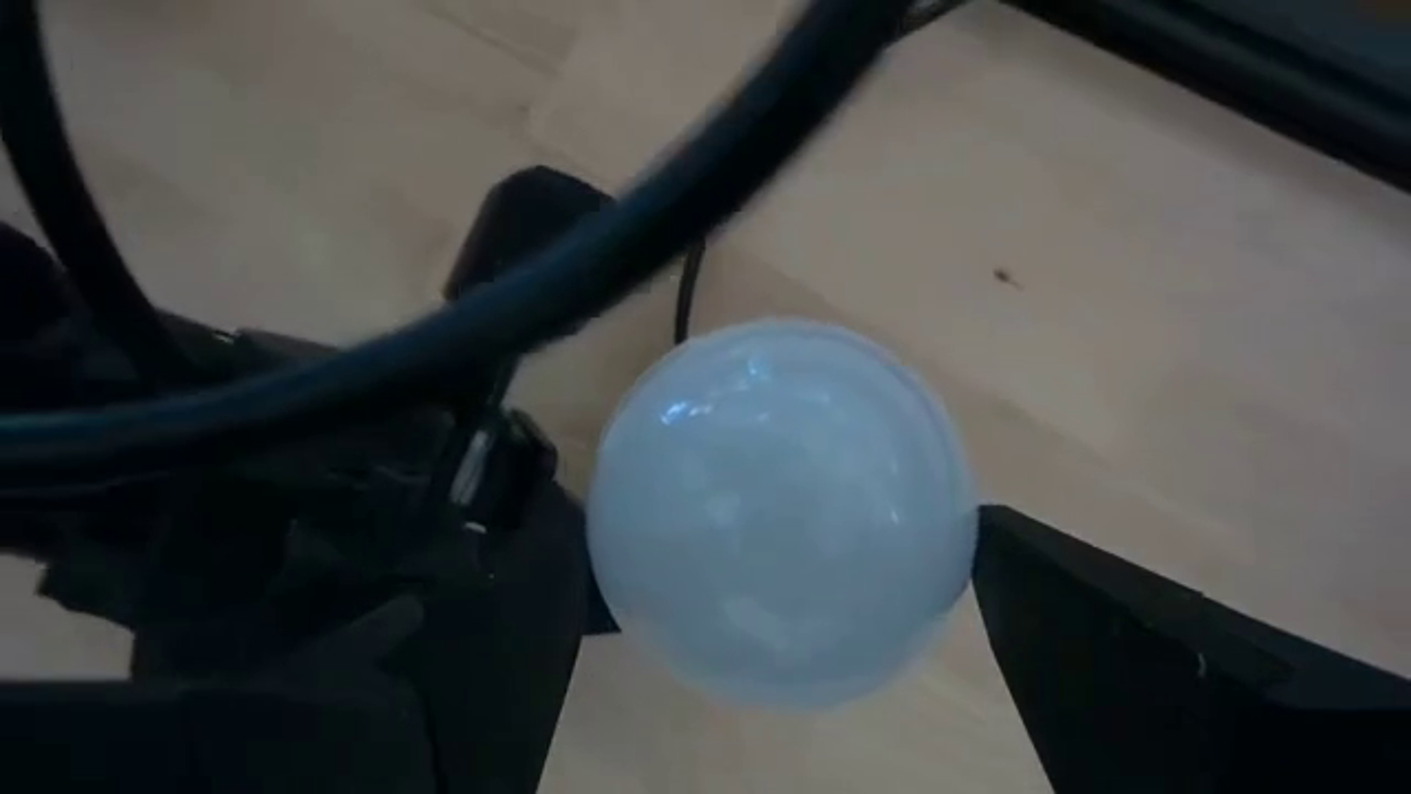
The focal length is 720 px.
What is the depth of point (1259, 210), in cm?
24.5
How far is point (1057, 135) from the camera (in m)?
0.26
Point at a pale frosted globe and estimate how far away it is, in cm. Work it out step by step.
Position in the image: (781, 499)
Edges: (596, 475), (972, 550)
Span in the image = √((972 - 596)² + (550 - 475)²) = 383 px
Real span ≈ 5.6 cm
Distance from the camera = focal length · real span / span in the image = 720 · 5.6 / 383 = 10.5 cm
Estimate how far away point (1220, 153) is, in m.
0.25
